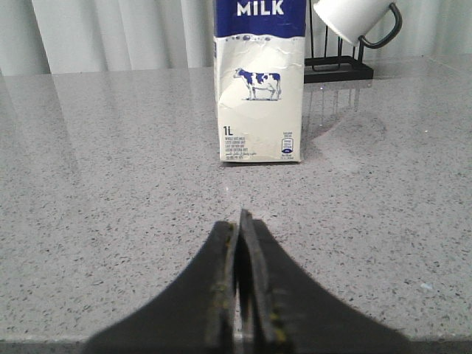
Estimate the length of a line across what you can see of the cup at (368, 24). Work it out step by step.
Physical size ~ 10.4 cm
Edge pixels: (326, 24), (401, 24)
Apparent size = 401 - 326 = 75 px
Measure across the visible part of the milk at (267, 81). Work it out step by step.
Physical size ~ 7.2 cm
Edge pixels: (214, 81), (302, 81)
Apparent size = 302 - 214 = 88 px
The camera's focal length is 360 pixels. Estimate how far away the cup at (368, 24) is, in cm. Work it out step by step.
Depth = focal length * physical size / apparent size = 360 * 10.4 / 75 = 49.9 cm
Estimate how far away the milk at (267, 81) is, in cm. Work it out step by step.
Depth = focal length * physical size / apparent size = 360 * 7.2 / 88 = 29.5 cm
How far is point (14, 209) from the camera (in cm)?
29.0
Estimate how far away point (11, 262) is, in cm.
23.2
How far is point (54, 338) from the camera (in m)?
0.179
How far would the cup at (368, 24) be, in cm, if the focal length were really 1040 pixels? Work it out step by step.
Depth = focal length * physical size / apparent size = 1040 * 10.4 / 75 = 144.2 cm
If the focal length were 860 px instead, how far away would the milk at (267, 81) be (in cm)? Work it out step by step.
Depth = focal length * physical size / apparent size = 860 * 7.2 / 88 = 70.4 cm
